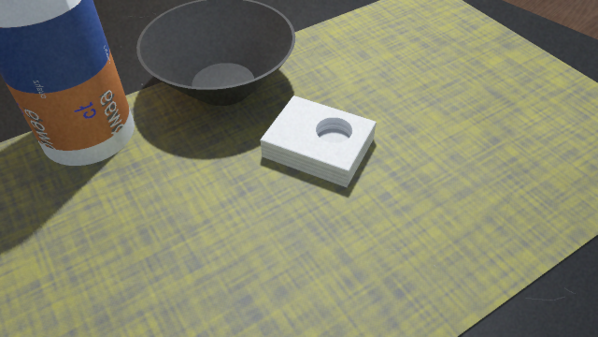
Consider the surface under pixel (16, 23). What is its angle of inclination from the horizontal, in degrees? 89
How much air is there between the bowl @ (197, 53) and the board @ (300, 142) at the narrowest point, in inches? 0.8
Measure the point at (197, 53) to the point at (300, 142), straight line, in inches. 5.2
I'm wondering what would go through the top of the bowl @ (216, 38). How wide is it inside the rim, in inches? 4.3
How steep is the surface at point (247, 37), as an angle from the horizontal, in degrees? 51
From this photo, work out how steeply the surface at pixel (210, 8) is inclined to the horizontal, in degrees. 56
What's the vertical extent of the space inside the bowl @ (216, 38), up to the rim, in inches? 1.6
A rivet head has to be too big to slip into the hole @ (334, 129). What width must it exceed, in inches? 1.0
